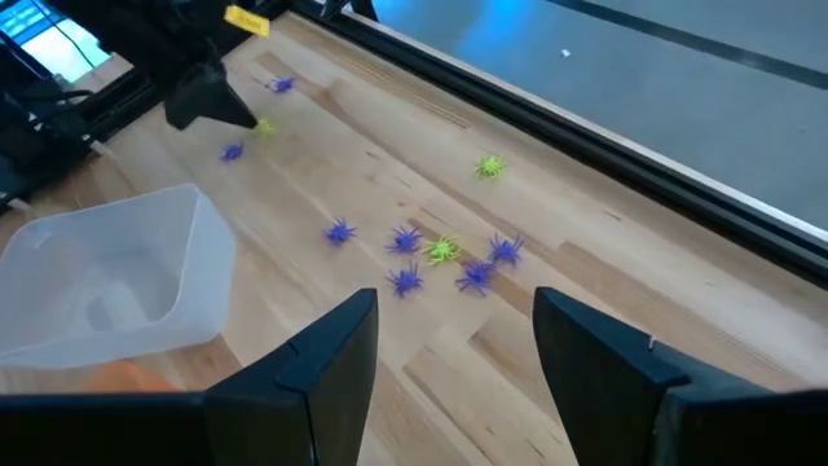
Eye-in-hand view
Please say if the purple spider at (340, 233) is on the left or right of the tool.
left
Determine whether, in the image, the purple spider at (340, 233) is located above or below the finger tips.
Above.
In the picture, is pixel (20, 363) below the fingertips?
Yes.
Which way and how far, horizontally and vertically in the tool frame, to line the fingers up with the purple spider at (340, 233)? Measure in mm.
85 left / 79 down
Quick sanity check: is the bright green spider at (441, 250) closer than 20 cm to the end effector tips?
No.
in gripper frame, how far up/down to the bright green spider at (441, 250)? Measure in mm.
81 down
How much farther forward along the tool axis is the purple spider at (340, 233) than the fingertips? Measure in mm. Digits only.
259
